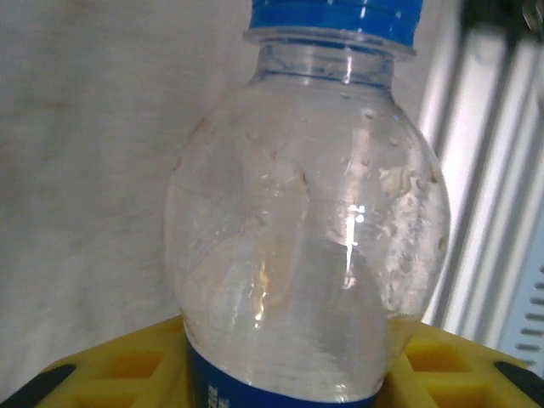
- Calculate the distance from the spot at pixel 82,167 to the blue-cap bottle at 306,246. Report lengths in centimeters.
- About 16.9 centimeters, straight-line.
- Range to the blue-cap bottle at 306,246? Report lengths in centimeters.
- About 5.6 centimeters from the camera.
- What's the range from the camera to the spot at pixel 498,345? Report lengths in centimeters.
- The depth is 22.1 centimeters.
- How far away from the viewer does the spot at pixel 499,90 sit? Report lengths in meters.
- Roughly 0.190 meters.
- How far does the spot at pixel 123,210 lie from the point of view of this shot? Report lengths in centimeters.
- Depth: 18.6 centimeters.
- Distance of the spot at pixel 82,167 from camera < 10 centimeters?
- No.
